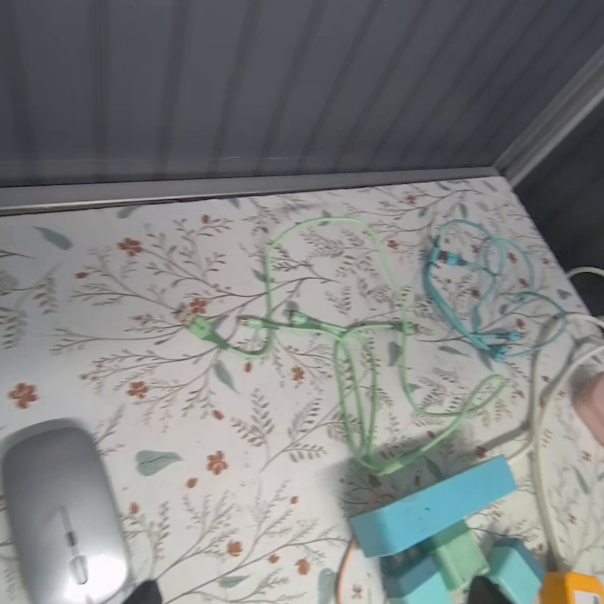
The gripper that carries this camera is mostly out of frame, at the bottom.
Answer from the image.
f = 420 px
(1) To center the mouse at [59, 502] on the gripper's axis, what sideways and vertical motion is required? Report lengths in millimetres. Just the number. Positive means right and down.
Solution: -156, 103
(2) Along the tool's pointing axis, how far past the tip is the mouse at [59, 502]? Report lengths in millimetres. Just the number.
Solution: 132
